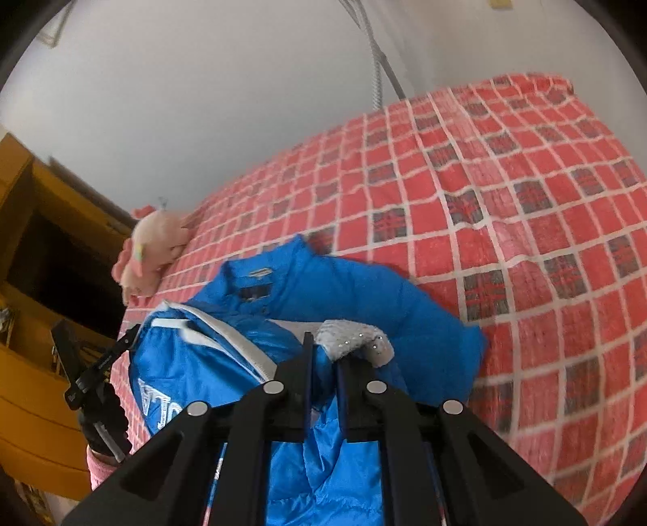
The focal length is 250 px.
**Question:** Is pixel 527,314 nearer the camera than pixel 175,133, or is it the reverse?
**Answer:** Pixel 527,314.

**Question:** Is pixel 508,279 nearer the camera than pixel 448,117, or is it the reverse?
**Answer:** Pixel 508,279.

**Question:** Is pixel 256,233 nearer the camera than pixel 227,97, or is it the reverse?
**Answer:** Pixel 256,233.

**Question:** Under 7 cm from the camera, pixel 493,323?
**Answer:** No.

